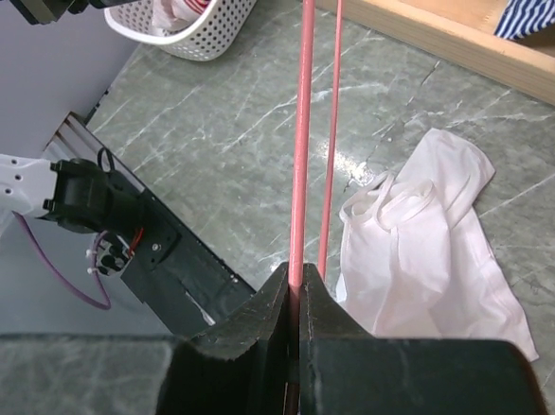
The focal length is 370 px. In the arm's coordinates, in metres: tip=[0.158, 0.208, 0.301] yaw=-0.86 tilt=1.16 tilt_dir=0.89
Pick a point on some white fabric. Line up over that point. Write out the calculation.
White fabric: pixel (421, 276)
Where the gripper would land: (409, 302)
Offset right in the picture ≈ 0.015 m
Offset up in the picture ≈ 0.027 m
Picture right, in the arm's axes = (cos(yaw), sin(yaw)) = (cos(-0.86), sin(-0.86)) = (0.652, -0.758)
Picture up, in the arm's axes = (-sin(yaw), cos(yaw)) = (0.758, 0.652)
Move = offset right × picture right + offset up × picture up = 0.015 × (0.652, -0.758) + 0.027 × (0.758, 0.652) = (0.030, 0.006) m
New position = tip + move = (0.158, 0.208) + (0.030, 0.006) = (0.188, 0.214) m
Length of the move = √(0.030² + 0.006²) = 0.031 m
Already lined up (within 0.02 m)? 0.031 ≥ 0.02, so no
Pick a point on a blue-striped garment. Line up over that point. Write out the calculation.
Blue-striped garment: pixel (525, 18)
Where the gripper would land: (409, 302)
Offset right in the picture ≈ 0.145 m
Offset up in the picture ≈ 0.299 m
Picture right, in the arm's axes = (cos(yaw), sin(yaw)) = (cos(-0.86), sin(-0.86)) = (0.652, -0.758)
Picture up, in the arm's axes = (-sin(yaw), cos(yaw)) = (0.758, 0.652)
Move = offset right × picture right + offset up × picture up = 0.145 × (0.652, -0.758) + 0.299 × (0.758, 0.652) = (0.321, 0.085) m
New position = tip + move = (0.158, 0.208) + (0.321, 0.085) = (0.479, 0.293) m
Length of the move = √(0.321² + 0.085²) = 0.332 m
Already lined up (within 0.02 m)? 0.332 ≥ 0.02, so no
